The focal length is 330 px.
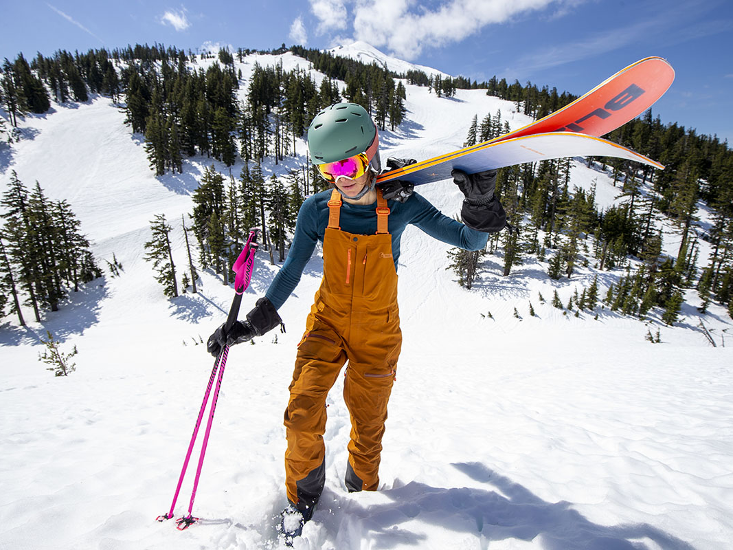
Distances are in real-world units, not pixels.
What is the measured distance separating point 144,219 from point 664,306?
58.9 m

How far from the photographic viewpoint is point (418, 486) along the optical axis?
10.2 ft

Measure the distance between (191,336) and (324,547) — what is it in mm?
27113

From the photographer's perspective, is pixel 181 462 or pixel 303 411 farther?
pixel 181 462

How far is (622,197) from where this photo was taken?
56557 millimetres

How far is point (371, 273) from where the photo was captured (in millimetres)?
2729

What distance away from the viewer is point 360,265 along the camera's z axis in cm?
272

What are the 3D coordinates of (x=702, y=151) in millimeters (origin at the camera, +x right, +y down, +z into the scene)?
(71234, -26215, 70151)

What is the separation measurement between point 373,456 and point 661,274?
41.1m

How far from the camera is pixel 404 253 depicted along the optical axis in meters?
38.8

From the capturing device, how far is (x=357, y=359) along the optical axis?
2875 mm

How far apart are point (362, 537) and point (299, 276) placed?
2158 mm

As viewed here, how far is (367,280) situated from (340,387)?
15.1ft

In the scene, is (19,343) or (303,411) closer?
(303,411)

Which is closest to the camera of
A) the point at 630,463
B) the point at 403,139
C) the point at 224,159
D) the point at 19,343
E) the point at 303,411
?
the point at 303,411

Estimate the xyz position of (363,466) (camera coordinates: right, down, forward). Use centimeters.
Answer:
(-3, 175, 302)

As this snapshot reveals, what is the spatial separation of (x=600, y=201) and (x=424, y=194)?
33.6 metres

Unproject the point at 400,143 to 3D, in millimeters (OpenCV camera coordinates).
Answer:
(7149, -27565, 69052)

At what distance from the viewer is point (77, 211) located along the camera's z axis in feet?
141

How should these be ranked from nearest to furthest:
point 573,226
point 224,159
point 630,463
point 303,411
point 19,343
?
point 303,411 → point 630,463 → point 19,343 → point 573,226 → point 224,159

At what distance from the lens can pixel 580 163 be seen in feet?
228

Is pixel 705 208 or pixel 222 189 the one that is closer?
pixel 222 189

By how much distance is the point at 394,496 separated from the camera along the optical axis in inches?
115
